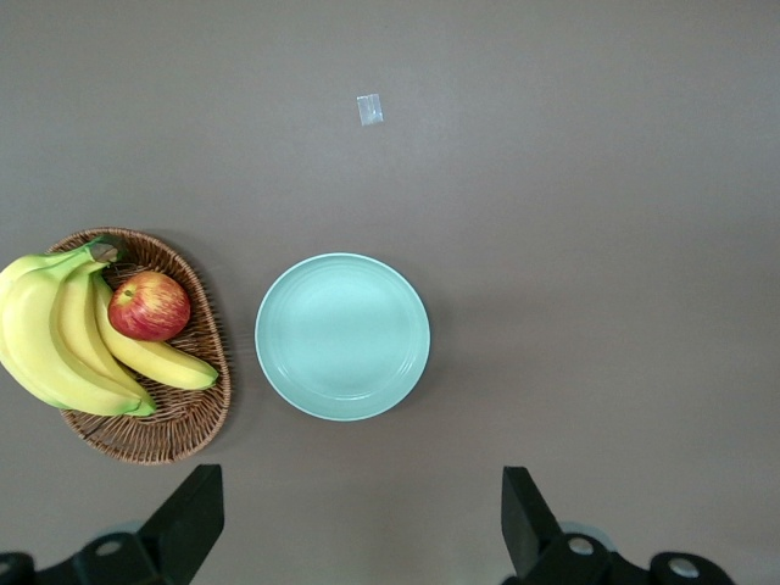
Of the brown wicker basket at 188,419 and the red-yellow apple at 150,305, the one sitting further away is the brown wicker basket.
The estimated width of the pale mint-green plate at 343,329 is 197mm.
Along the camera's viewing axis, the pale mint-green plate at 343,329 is 556mm out.
